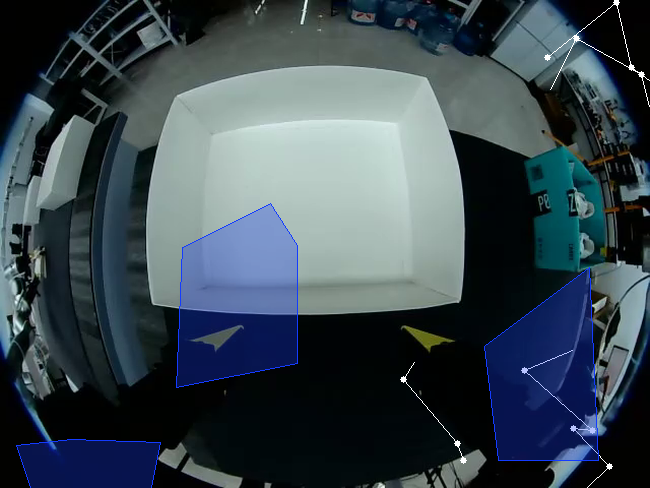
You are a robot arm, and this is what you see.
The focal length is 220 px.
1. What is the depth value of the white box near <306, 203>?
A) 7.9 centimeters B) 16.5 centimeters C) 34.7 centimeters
C
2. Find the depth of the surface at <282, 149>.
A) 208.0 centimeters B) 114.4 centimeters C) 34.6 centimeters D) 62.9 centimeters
C
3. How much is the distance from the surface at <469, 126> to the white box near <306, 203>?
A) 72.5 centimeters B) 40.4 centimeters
B
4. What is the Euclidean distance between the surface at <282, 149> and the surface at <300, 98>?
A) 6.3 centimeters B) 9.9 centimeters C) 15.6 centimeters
B
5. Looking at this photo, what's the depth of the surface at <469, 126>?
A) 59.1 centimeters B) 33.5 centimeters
B
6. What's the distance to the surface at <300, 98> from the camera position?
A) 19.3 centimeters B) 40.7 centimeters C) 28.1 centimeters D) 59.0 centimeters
C
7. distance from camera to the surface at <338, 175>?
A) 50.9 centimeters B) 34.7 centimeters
B
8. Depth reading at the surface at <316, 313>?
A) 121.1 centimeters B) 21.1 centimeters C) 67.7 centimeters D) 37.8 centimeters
B
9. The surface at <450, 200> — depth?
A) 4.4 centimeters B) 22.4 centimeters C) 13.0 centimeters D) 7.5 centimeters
B
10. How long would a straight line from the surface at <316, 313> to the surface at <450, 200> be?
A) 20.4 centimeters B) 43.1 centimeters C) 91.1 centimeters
A
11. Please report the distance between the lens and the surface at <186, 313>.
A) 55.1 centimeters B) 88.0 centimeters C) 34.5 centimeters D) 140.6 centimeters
C
